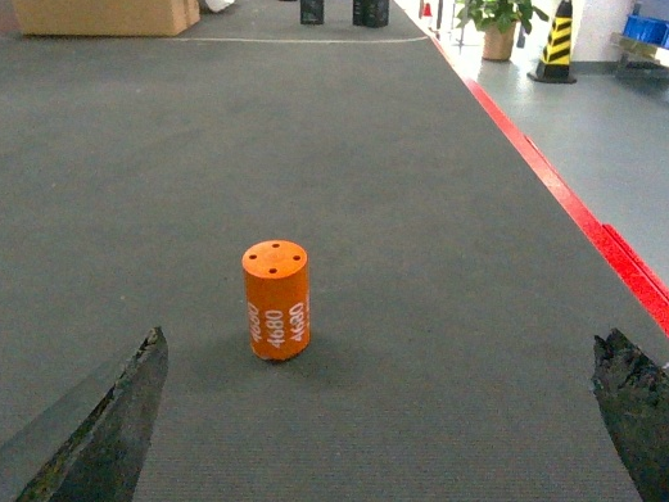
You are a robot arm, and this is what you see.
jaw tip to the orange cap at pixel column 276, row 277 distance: 24.2 centimeters
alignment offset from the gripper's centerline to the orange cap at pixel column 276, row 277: left 4.6 centimeters, down 14.0 centimeters
